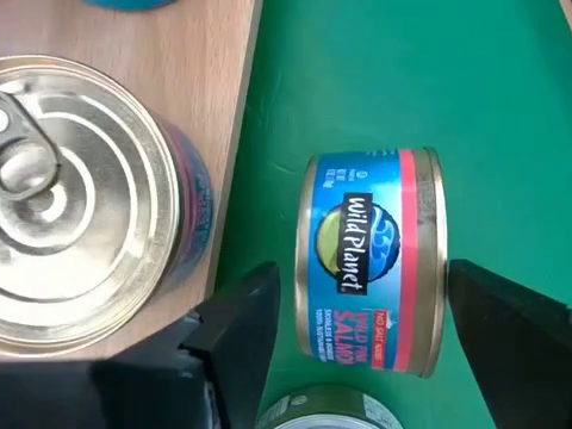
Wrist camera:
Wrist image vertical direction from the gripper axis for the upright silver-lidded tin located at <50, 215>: Up.
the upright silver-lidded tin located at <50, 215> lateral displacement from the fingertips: Left by 87 millimeters.
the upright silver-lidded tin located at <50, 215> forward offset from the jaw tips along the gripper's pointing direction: 6 millimeters.
